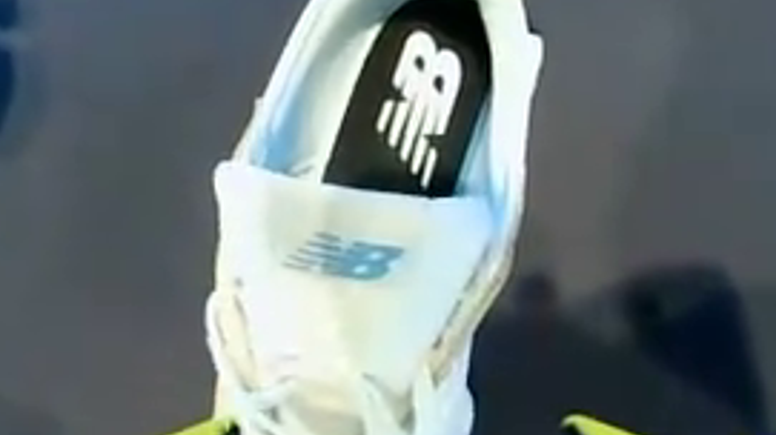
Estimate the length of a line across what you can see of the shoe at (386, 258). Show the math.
Physical size ≈ 8.8 cm
Endpoints: (223, 225), (501, 281)
Size in the image = √((501 − 223)² + (281 − 225)²) = 284 px
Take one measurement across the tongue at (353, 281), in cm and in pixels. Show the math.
Physical size ≈ 7.0 cm
Endpoints: (234, 264), (455, 296)
Size in the image = √((455 − 234)² + (296 − 264)²) = 223 px
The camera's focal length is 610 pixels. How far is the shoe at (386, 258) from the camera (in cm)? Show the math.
Depth = focal length × physical size ÷ size in the image = 610 × 8.8 ÷ 284 = 18.9 cm
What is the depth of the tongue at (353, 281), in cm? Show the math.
Depth = focal length × physical size ÷ size in the image = 610 × 7.0 ÷ 223 = 19.1 cm
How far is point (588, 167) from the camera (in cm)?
27.5
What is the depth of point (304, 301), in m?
0.18
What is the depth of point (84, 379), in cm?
28.5
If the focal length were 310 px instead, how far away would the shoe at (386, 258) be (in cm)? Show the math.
Depth = focal length × physical size ÷ size in the image = 310 × 8.8 ÷ 284 = 9.6 cm
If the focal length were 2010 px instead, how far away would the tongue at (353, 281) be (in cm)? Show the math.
Depth = focal length × physical size ÷ size in the image = 2010 × 7.0 ÷ 223 = 63.1 cm
